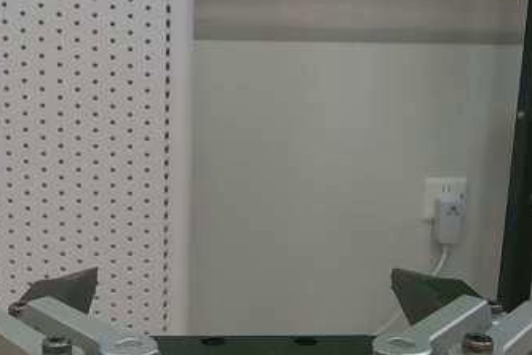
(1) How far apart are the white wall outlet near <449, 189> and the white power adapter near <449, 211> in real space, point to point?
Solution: Close to 4.7cm.
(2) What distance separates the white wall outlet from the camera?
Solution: Close to 122.6cm.
